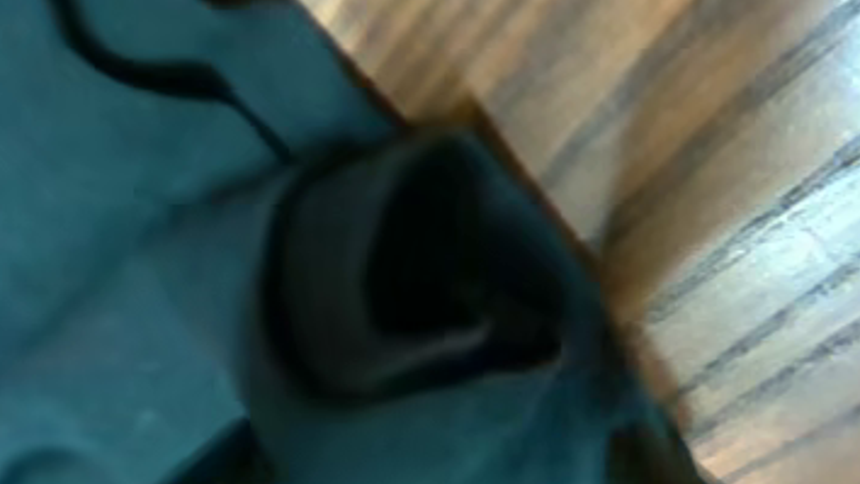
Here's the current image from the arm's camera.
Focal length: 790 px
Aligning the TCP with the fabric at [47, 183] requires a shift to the left.
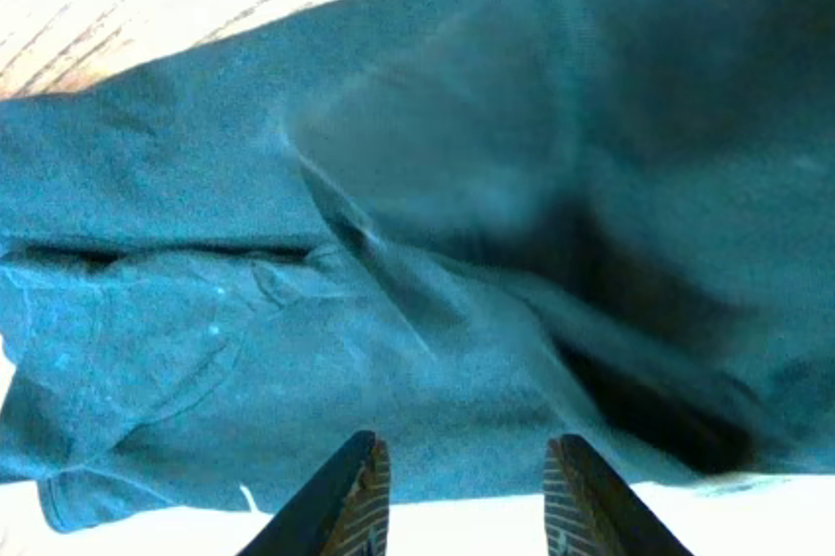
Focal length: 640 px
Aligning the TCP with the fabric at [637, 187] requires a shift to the right.
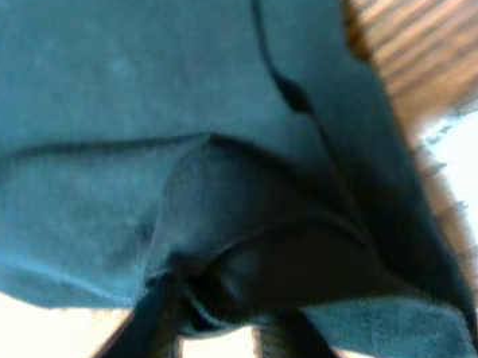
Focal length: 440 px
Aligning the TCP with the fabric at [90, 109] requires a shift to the left.
